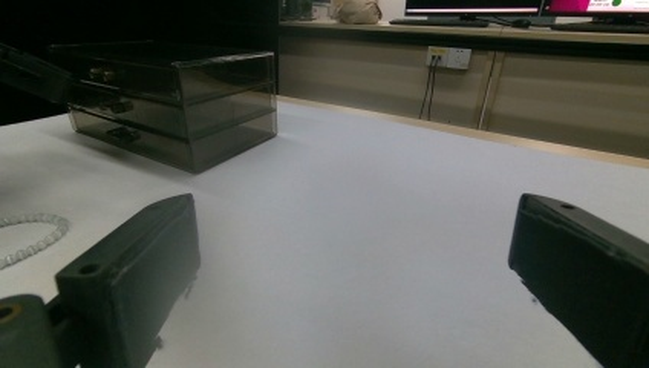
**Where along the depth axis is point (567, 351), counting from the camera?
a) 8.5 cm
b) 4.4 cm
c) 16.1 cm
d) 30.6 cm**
c)

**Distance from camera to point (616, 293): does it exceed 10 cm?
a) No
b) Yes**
a)

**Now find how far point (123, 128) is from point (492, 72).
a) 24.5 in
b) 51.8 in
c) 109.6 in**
b)

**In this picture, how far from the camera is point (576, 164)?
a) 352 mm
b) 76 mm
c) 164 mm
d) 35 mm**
a)

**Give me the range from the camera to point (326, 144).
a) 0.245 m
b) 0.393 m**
b)

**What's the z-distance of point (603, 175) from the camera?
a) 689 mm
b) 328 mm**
b)

